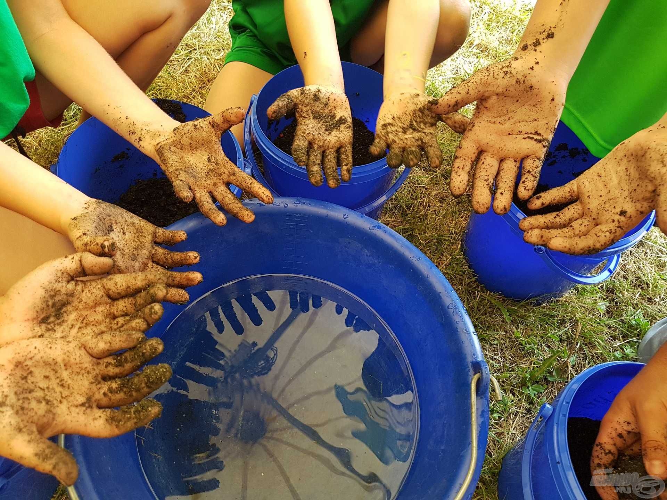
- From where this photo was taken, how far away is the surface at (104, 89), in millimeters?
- The camera is 672mm from the surface at (104, 89).
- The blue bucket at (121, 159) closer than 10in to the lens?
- no
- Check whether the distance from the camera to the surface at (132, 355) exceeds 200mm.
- yes
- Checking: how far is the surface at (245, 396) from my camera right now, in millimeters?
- Roughly 690mm.
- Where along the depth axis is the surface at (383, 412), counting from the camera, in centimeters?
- The depth is 68.9cm.
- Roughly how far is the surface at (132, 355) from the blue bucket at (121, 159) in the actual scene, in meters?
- Around 0.355m, point to point.
